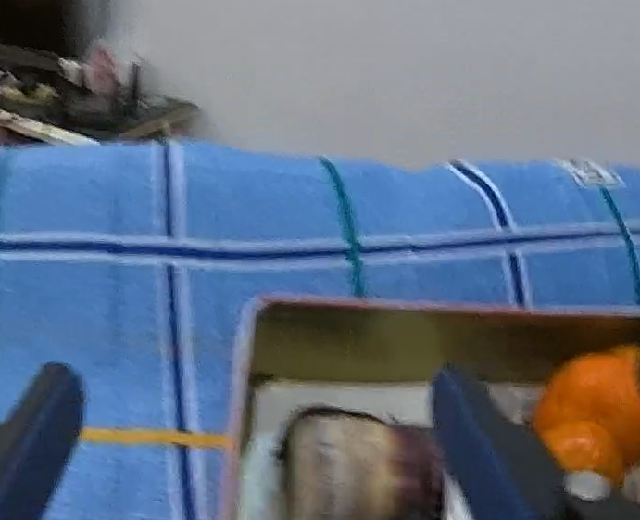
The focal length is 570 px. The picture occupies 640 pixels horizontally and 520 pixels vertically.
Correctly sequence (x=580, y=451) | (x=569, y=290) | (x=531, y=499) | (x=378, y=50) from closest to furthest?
(x=531, y=499) < (x=580, y=451) < (x=569, y=290) < (x=378, y=50)

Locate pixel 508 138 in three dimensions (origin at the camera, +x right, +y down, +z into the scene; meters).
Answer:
(0.410, -0.253, 1.152)

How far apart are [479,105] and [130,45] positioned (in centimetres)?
99.6

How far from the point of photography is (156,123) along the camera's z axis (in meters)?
1.361

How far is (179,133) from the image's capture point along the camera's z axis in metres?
1.479

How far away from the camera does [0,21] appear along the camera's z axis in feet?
4.938

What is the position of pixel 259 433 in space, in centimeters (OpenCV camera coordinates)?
(-2.1, 6.4, 20.1)

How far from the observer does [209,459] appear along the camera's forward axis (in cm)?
19.3

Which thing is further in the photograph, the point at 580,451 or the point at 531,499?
the point at 580,451

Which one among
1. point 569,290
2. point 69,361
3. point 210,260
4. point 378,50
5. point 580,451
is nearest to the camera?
point 580,451

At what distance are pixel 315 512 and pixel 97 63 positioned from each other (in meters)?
1.530

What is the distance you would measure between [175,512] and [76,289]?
0.099 metres

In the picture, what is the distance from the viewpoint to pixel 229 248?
0.235 metres

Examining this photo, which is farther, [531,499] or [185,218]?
[185,218]

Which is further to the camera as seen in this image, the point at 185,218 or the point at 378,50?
the point at 378,50

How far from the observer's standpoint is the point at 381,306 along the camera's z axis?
203 millimetres

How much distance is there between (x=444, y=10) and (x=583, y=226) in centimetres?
96.5

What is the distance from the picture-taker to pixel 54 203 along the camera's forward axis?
0.225m

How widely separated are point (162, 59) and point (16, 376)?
144.2 cm

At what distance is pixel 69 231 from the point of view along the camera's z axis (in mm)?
222

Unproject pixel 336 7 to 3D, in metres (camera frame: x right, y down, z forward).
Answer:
(0.047, -0.563, 1.187)

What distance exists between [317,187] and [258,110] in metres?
1.208

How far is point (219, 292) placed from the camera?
0.753 feet
